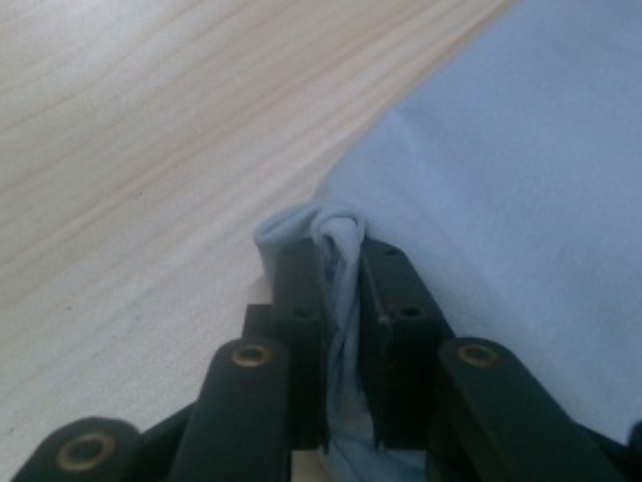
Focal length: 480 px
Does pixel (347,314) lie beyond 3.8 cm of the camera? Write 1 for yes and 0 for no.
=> 1
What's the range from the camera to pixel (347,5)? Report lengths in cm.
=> Pixel (347,5) sits about 16.9 cm away.
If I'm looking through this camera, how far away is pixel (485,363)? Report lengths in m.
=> About 0.072 m.
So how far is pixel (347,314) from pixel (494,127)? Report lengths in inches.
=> ~3.3 in
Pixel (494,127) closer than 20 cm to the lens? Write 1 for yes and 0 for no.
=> 1
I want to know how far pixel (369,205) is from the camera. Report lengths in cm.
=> It's roughly 11.7 cm from the lens.
